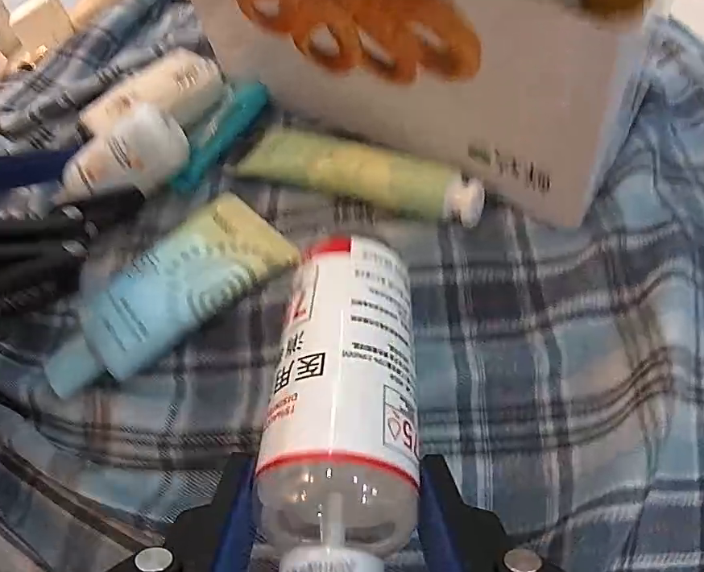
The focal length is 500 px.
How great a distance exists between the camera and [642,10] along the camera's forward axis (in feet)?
0.35

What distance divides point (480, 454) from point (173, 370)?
0.377 feet

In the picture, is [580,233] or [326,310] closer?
[326,310]

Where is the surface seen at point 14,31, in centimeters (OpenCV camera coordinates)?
(-34.5, -28.0, 38.0)

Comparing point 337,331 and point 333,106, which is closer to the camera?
point 337,331

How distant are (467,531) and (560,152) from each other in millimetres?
133

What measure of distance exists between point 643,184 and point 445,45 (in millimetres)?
97

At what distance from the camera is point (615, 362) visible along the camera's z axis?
0.483ft

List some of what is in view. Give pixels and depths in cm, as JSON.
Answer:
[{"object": "white disinfectant spray bottle", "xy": [349, 356], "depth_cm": 11.4}]

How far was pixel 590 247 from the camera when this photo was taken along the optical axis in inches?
6.88

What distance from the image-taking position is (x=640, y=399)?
0.414 ft

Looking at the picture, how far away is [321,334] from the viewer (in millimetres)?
119

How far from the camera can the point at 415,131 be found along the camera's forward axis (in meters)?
0.20

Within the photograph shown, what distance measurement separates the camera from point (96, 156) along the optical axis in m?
0.20

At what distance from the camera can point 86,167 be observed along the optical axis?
20.1 cm

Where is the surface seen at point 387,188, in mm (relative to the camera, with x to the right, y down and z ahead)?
(14, -38, 190)

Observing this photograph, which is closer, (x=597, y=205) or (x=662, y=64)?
(x=597, y=205)

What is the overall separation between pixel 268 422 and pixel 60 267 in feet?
0.30
